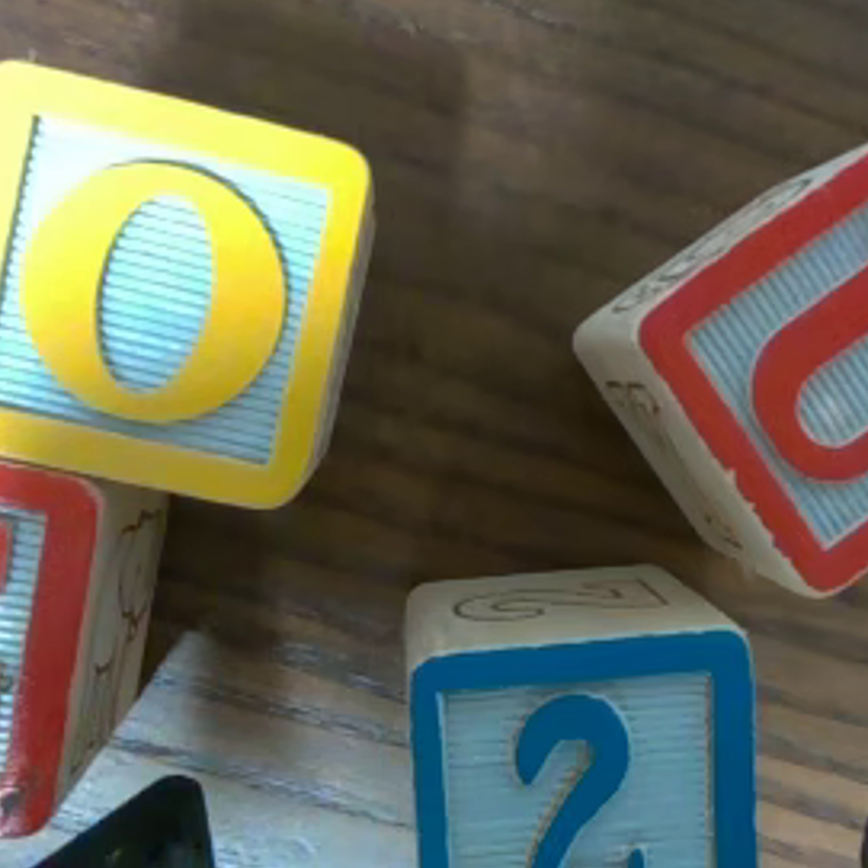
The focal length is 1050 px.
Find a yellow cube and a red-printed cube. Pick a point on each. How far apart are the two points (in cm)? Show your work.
Yellow cube: pixel (158, 241), depth ≈ 7.9 cm
Red-printed cube: pixel (821, 369), depth ≈ 8.7 cm
Gap in the image plane ≈ 5.3 cm
Depth gap = 8.7 - 7.9 = 0.8 cm
Straight-line distance = √(gap in the image plane² + depth gap²) = √(5.3² + 0.8²) = 5.4 cm
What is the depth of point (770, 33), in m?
0.11
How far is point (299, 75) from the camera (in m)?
0.11
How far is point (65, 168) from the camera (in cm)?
7.7
